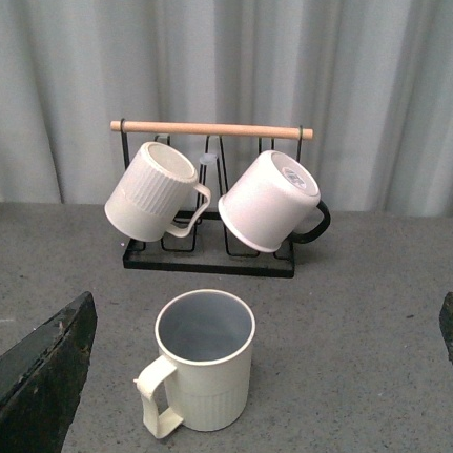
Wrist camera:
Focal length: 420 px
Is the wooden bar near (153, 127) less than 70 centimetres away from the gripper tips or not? yes
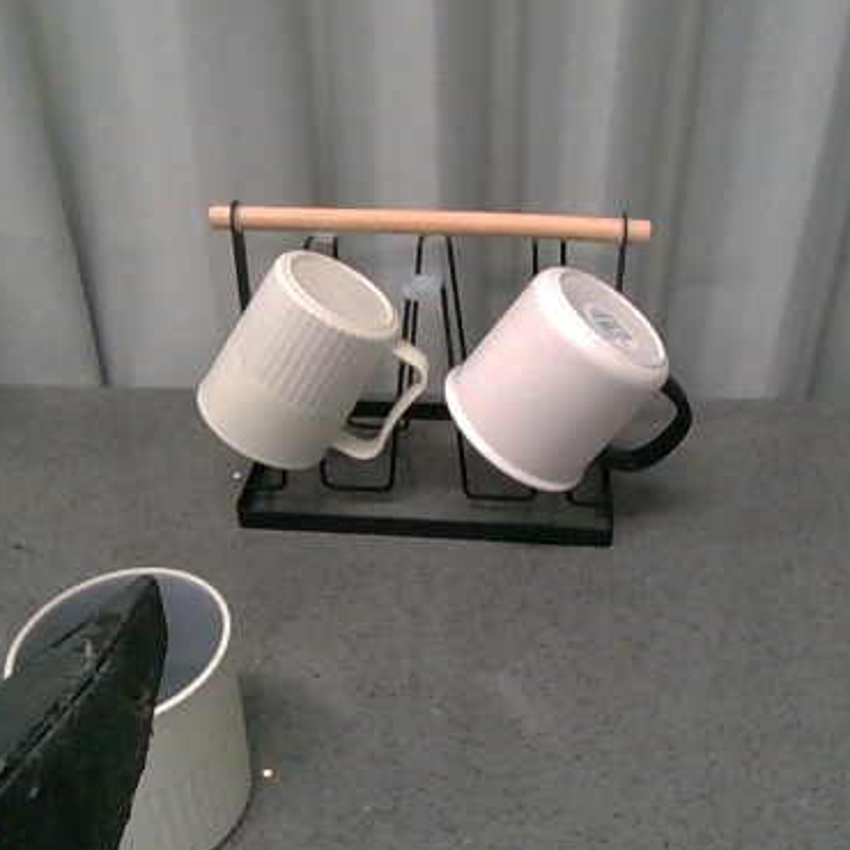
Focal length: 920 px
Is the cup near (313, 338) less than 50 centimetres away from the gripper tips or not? yes
